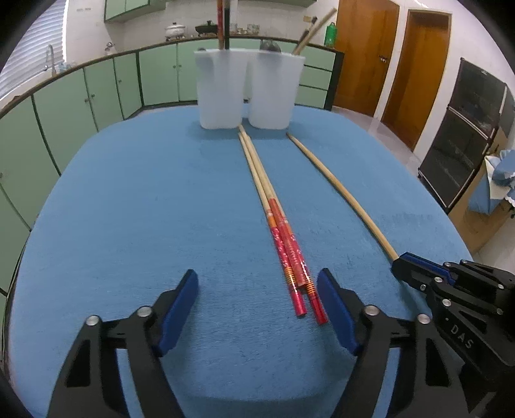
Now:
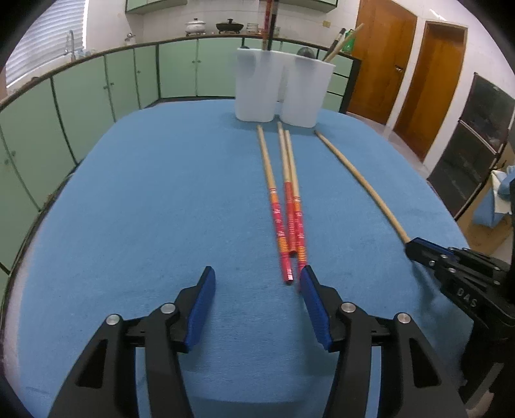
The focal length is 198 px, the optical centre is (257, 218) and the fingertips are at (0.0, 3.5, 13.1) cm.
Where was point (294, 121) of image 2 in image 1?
[263, 124]
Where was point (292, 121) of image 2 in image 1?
[261, 124]
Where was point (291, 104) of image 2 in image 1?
[258, 104]
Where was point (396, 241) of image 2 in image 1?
[380, 258]
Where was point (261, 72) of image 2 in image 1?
[221, 73]
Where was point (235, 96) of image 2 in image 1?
[198, 101]
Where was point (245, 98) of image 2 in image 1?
[208, 103]
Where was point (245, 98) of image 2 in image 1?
[207, 103]
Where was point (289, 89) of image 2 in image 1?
[255, 88]
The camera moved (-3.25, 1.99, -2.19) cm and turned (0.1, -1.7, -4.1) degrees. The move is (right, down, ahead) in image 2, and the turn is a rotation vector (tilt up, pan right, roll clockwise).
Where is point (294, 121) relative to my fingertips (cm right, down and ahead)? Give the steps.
In image 1: (263, 124)
Lens distortion: too large to triangulate
Estimated depth: about 29.6 cm
Right of the camera: about 6.2 cm
Down from the camera: about -16.2 cm
Offset = (right, down, depth) - fingertips = (6.2, -16.2, 29.6) - (0.0, 3.5, 13.1) = (6.2, -19.7, 16.5) cm
Between the fingers? no
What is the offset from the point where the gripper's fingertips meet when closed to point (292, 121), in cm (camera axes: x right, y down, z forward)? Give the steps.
In image 1: (261, 124)
Lens distortion: too large to triangulate
Estimated depth: about 29.6 cm
Right of the camera: about 5.9 cm
Down from the camera: about -16.1 cm
Offset = (right, down, depth) - fingertips = (5.9, -16.1, 29.6) - (0.0, 3.5, 13.1) = (5.9, -19.6, 16.5) cm
Between the fingers? no
